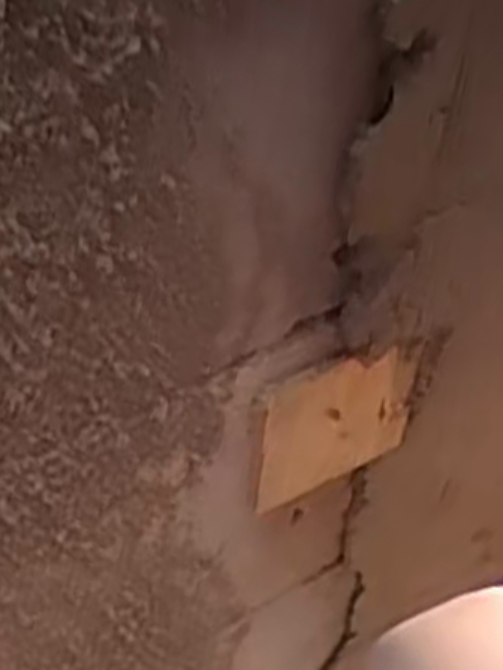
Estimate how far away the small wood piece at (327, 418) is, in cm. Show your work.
Endpoints: (420, 345), (256, 512)
Real size ≈ 10.9 cm
Size in the image = √((420 − 256)² + (512 − 345)²) = 234 px
Focal length ≈ 1190 px
Distance from the camera = focal length × real size / size in the image = 1190 × 10.9 / 234 = 55.4 cm
